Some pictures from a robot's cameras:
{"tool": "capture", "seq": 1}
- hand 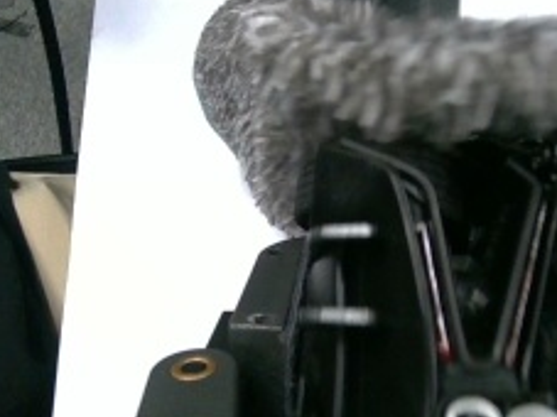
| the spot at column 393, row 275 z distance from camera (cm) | 7 |
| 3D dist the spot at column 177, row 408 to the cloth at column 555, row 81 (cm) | 6 |
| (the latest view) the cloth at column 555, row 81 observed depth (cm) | 6 |
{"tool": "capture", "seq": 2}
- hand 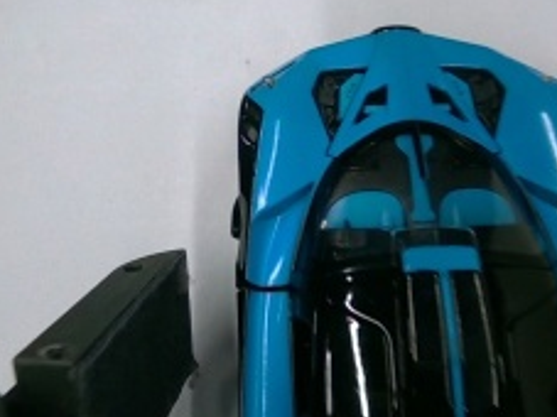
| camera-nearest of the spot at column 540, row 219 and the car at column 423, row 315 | car at column 423, row 315 |
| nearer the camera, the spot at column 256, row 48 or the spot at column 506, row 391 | spot at column 506, row 391 |
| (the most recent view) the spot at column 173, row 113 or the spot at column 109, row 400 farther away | spot at column 173, row 113 |
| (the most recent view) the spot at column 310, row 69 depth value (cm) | 11 |
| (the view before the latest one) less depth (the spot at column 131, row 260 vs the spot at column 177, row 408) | spot at column 177, row 408 |
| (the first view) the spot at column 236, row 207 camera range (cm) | 22 |
